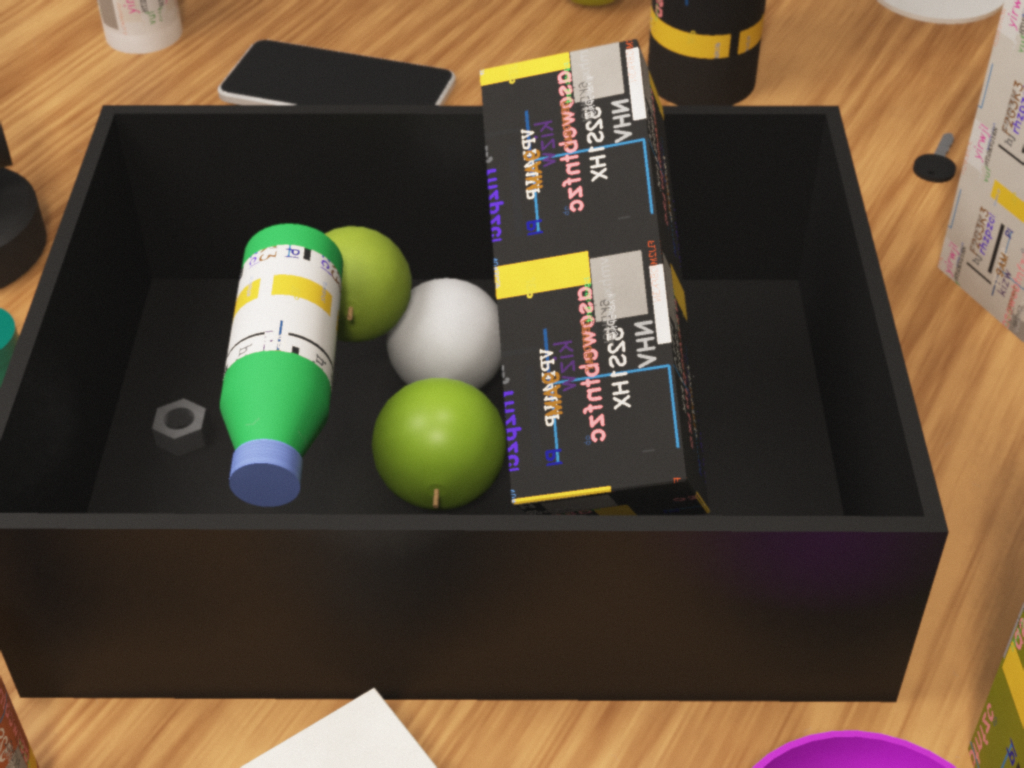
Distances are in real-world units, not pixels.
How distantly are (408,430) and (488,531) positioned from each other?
131mm

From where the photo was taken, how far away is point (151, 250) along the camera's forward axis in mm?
876

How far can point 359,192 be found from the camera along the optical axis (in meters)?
0.845

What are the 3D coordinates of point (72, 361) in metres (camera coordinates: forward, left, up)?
(0.736, 0.216, 0.011)

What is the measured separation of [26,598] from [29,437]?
79 mm

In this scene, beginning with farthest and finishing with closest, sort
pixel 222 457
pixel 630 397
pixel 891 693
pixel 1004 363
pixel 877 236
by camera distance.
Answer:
pixel 877 236 > pixel 1004 363 > pixel 222 457 > pixel 891 693 > pixel 630 397

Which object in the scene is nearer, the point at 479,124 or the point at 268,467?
the point at 268,467

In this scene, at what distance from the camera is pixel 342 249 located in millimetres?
748

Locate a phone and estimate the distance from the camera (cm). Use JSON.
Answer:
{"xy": [330, 78], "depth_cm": 103.5}

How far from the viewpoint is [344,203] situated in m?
0.850

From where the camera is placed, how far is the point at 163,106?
32.04 inches

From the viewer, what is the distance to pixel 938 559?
609 mm

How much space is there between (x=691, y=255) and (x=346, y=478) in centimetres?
24.8

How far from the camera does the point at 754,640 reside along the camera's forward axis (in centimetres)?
64.9

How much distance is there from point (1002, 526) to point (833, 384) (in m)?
0.110

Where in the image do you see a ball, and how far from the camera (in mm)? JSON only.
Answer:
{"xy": [447, 335], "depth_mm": 771}

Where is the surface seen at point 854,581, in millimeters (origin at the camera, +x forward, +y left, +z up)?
(619, -142, -82)

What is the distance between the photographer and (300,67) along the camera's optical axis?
104.5cm

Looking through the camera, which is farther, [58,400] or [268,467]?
[58,400]
